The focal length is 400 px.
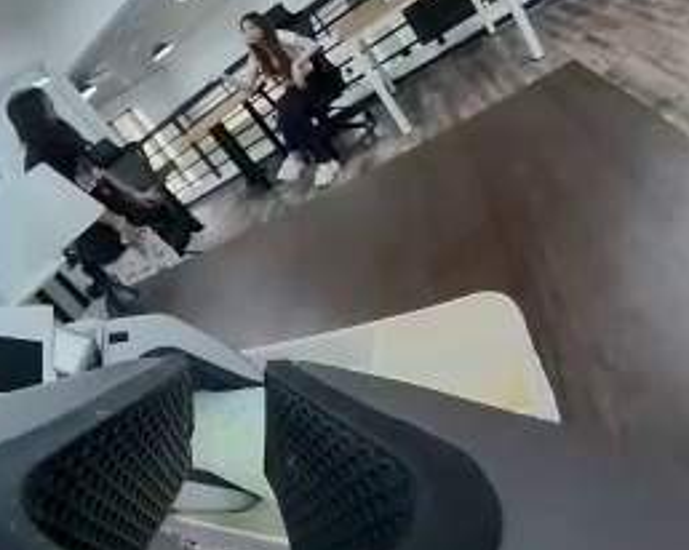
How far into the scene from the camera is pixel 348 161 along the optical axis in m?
2.697

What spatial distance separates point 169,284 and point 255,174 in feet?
7.922

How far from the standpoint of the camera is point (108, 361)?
20.5cm

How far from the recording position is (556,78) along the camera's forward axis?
49.7 cm

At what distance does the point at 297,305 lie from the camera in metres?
0.504

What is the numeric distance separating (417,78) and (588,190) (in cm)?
310.0

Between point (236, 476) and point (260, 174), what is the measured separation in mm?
3022

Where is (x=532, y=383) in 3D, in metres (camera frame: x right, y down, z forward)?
(0.085, 0.050, 0.188)

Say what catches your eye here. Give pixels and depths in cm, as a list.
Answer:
- container (452,343): 20.7 cm

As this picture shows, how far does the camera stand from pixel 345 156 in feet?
9.107

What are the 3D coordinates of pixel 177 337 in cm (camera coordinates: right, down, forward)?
(-9.9, 4.2, 23.8)

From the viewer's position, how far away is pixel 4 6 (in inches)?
95.79

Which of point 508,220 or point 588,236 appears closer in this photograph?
point 588,236

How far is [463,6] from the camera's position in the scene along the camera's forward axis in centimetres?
336.0

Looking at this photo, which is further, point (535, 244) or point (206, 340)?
point (535, 244)

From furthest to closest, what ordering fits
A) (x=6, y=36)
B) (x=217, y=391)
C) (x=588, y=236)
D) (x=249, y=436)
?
(x=6, y=36), (x=588, y=236), (x=217, y=391), (x=249, y=436)

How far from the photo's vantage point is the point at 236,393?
0.842ft

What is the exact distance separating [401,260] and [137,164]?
2.101 meters
